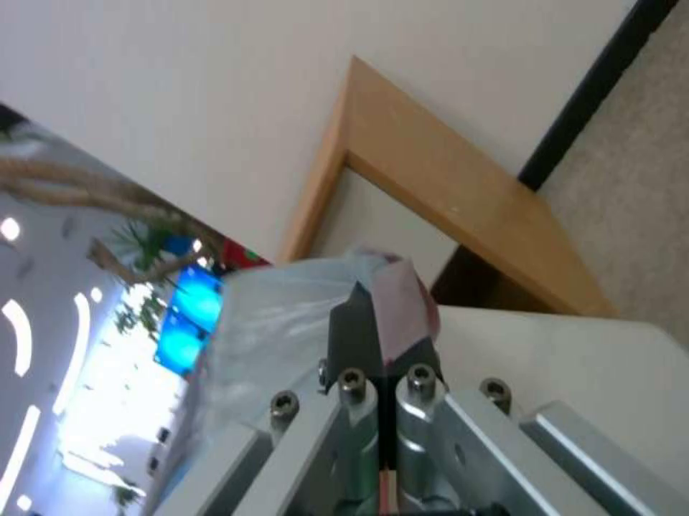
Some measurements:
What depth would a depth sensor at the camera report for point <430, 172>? around 0.458 m
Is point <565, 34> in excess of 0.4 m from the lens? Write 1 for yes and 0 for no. 1
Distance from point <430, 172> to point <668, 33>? around 0.499 m
